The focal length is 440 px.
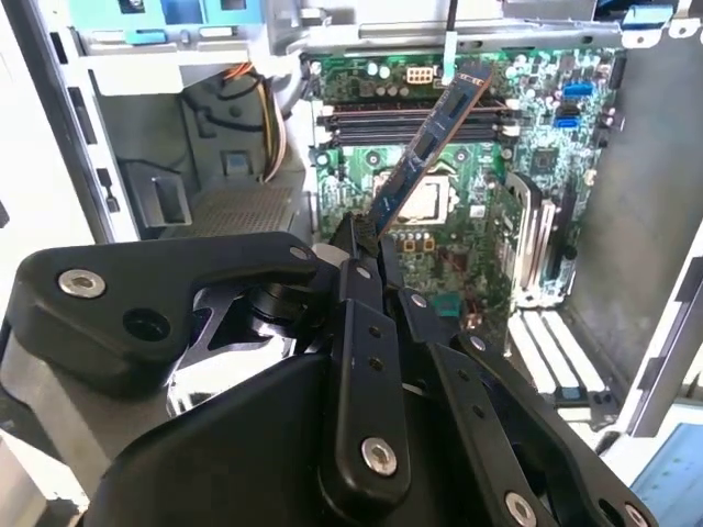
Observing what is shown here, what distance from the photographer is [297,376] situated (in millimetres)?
79

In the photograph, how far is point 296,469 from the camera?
6.3cm

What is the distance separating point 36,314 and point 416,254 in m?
0.374

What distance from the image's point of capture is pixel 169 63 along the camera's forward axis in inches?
7.86

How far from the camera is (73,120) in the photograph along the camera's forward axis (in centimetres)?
20.7

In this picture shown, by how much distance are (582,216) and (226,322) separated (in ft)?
1.278

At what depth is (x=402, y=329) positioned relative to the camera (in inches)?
4.37

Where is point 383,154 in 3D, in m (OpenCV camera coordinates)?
(0.029, -0.092, 0.370)

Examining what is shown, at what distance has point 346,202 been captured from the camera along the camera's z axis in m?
0.392

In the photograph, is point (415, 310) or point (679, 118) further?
point (679, 118)

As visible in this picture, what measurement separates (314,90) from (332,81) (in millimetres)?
15

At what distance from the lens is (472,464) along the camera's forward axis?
68 millimetres

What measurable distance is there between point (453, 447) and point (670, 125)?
317mm

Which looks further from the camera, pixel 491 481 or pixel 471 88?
pixel 471 88

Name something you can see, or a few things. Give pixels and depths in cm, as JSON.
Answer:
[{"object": "green motherboard", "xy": [461, 235], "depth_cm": 40.9}, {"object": "ram", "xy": [430, 145], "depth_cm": 15.2}]

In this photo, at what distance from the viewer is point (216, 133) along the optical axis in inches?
14.57

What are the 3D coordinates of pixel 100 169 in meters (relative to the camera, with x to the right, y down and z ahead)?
(-0.128, -0.048, 0.221)

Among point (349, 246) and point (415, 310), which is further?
point (349, 246)
